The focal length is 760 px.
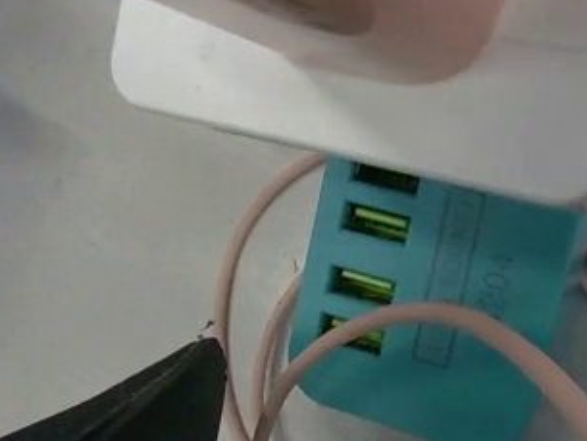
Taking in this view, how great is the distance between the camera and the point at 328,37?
0.210 ft

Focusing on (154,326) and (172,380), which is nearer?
(172,380)

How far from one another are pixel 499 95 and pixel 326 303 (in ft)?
0.263

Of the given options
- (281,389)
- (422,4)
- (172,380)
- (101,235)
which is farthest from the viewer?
(101,235)

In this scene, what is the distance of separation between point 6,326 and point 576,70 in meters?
0.196

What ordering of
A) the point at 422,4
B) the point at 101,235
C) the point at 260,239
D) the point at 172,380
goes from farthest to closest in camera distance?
the point at 101,235 → the point at 260,239 → the point at 172,380 → the point at 422,4

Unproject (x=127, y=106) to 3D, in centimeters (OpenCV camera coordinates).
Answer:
(-4.1, -2.8, 20.5)

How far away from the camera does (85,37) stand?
210mm

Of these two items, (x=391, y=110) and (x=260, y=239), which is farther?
(x=260, y=239)

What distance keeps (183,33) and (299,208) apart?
0.100 metres

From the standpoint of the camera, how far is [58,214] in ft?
0.710

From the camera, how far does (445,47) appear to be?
0.068 metres

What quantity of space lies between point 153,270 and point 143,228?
1.1cm

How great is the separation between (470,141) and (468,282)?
2.54 inches

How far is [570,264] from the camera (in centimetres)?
12.5

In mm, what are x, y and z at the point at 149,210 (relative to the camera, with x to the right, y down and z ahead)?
(-36, -2, 203)

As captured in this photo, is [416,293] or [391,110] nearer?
[391,110]

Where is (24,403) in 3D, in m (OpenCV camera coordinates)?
(-0.075, 0.052, 0.225)

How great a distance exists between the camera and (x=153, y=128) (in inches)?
7.94

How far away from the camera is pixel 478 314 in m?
0.129

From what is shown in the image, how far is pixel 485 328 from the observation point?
12.8 cm

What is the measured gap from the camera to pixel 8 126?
0.730ft

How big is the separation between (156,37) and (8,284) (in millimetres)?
155
